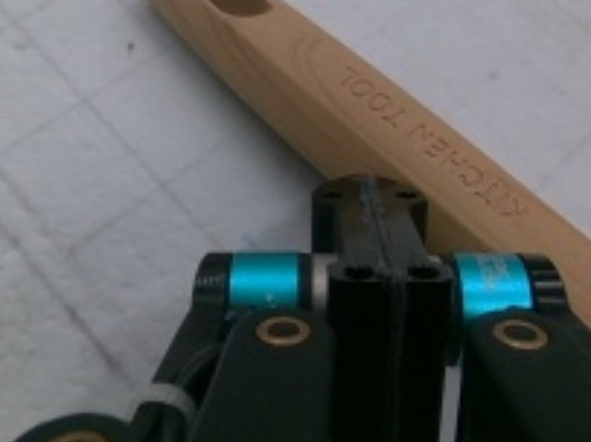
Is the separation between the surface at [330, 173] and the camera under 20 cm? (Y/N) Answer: Y.
